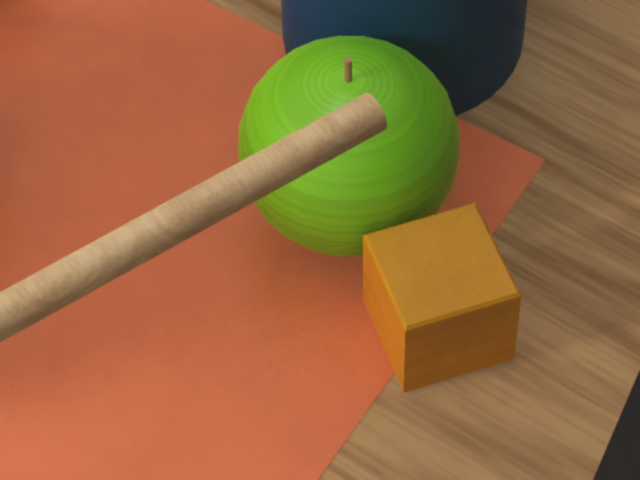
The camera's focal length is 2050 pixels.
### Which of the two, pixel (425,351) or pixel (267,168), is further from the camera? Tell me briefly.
Looks like pixel (425,351).

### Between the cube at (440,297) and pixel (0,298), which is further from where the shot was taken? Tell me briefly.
The cube at (440,297) is further.

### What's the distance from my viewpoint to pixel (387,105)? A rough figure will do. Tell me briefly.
About 66 cm from the camera.

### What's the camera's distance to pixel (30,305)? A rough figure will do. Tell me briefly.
Roughly 46 cm.

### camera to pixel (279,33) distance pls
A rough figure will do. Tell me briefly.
Maybe 77 cm.

